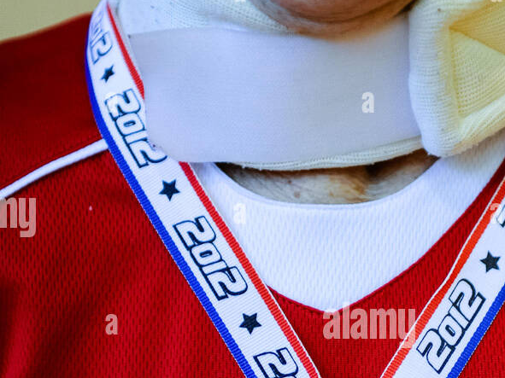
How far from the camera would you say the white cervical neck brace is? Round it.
approx. 77 centimeters

